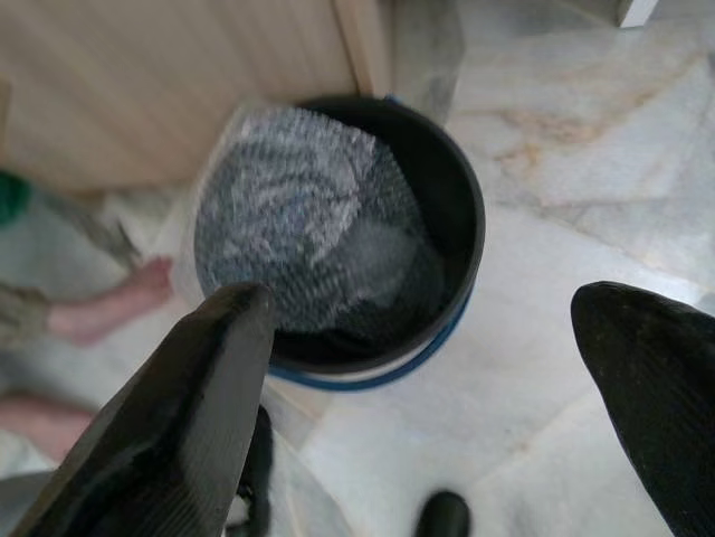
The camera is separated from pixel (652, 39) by 0.713 m.
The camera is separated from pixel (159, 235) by 0.808 m.
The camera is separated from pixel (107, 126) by 0.562 m.
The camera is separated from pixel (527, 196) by 0.689 m.
